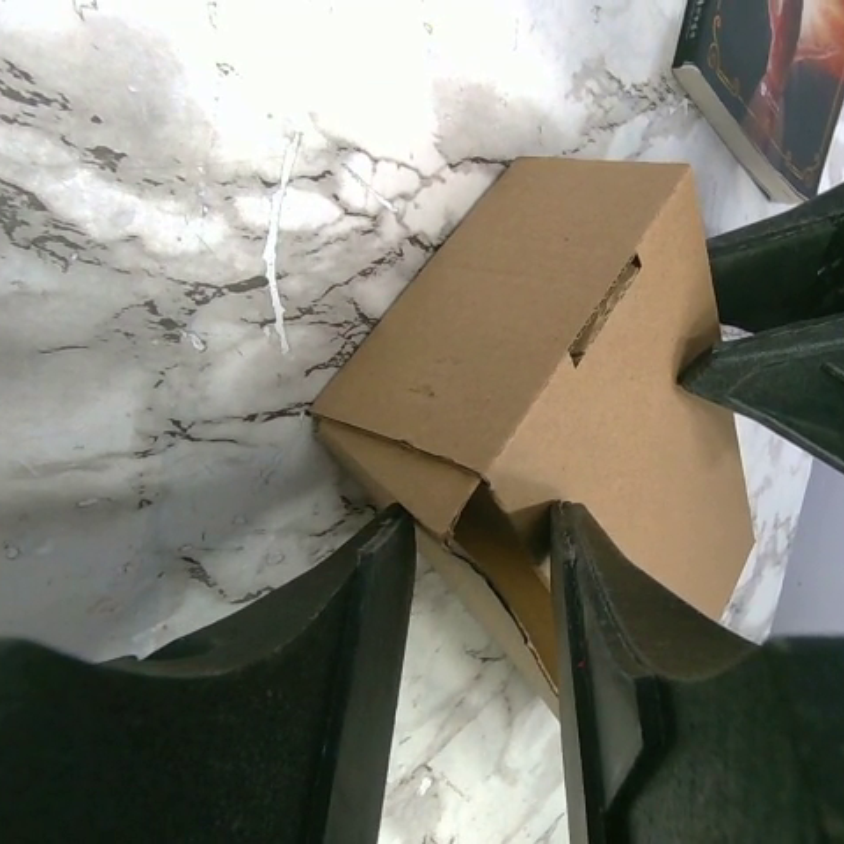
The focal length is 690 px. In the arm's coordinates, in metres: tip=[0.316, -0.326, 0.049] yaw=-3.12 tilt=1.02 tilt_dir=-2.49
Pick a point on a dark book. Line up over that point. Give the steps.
Dark book: pixel (763, 65)
Where the gripper would land: (481, 516)
Offset right in the picture: about 0.216 m
Offset up in the picture: about 0.114 m
Picture right, in the arm's axes = (cos(yaw), sin(yaw)) = (cos(-3.12), sin(-3.12)) = (-1.000, -0.022)
Picture up, in the arm's axes = (-sin(yaw), cos(yaw)) = (0.022, -1.000)
Move = offset right * picture right + offset up * picture up = 0.216 * (-1.000, -0.022) + 0.114 * (0.022, -1.000) = (-0.213, -0.119) m
Target = tip + move = (0.316, -0.326) + (-0.213, -0.119) = (0.103, -0.445) m
Length of the move = sqrt((-0.213)^2 + (-0.119)^2) = 0.244 m
Already lined up (within 0.02 m)? 0.244 >= 0.02, so no
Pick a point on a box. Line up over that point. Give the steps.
Box: pixel (510, 391)
Where the gripper would land: (481, 516)
Offset right in the picture: about -0.002 m
Offset up in the picture: about 0.030 m
Picture right, in the arm's axes = (cos(yaw), sin(yaw)) = (cos(-3.12), sin(-3.12)) = (-1.000, -0.022)
Picture up, in the arm's axes = (-sin(yaw), cos(yaw)) = (0.022, -1.000)
Move = offset right * picture right + offset up * picture up = -0.002 * (-1.000, -0.022) + 0.030 * (0.022, -1.000) = (0.003, -0.030) m
Target = tip + move = (0.316, -0.326) + (0.003, -0.030) = (0.319, -0.356) m
Length of the move = sqrt(0.003^2 + (-0.030)^2) = 0.030 m
Already lined up (within 0.02 m)? 0.030 >= 0.02, so no
